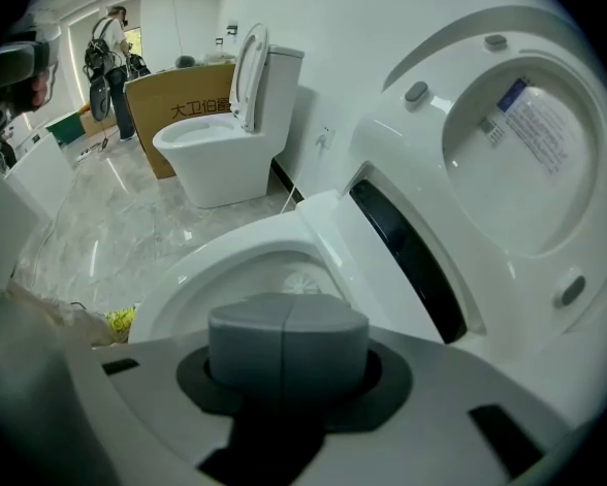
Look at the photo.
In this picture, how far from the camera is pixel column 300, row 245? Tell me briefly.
Pixel column 300, row 245 sits about 309 millimetres away.
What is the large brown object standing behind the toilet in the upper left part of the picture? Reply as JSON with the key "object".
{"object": "cardboard box"}
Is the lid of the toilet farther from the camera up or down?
The lid of the farther toilet is up.
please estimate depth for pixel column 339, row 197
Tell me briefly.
About 293 millimetres from the camera.
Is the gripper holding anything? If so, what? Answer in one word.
Nothing
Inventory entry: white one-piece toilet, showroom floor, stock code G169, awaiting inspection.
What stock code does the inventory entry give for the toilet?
The stock code given for the toilet is G169.
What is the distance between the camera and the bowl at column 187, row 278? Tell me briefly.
About 209 millimetres.
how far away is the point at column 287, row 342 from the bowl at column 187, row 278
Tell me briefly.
Around 238 millimetres, point to point.
